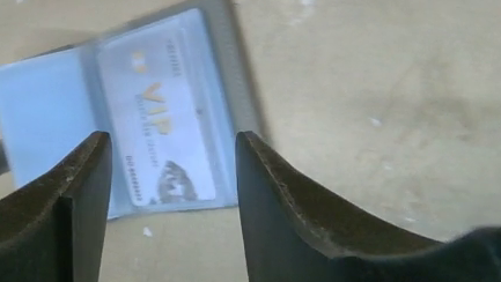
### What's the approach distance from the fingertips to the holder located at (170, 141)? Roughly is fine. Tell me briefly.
The approach-axis offset between the TCP and the holder located at (170, 141) is 6 centimeters.

